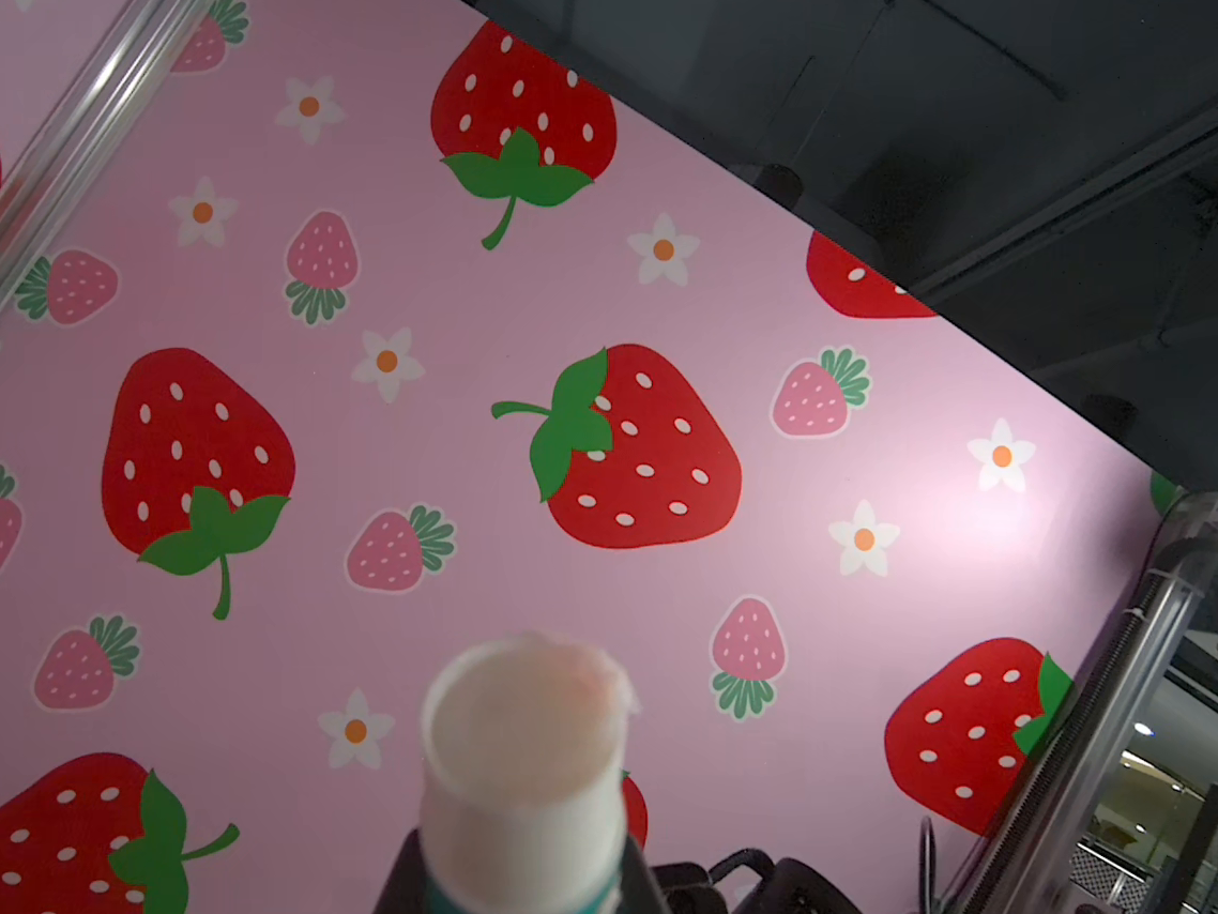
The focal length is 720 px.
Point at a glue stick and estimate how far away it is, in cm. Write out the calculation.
Position in the image: (524, 711)
Opposite edges: (422, 847), (621, 856)
Apparent span = sqrt((621 - 422)^2 + (856 - 847)^2) = 199 px
Real span ≈ 1.9 cm
Distance = focal length * real span / apparent span = 720 * 1.9 / 199 = 6.9 cm
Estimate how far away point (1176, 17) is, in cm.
194.9
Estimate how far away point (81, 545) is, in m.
0.615
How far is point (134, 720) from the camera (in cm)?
60.3
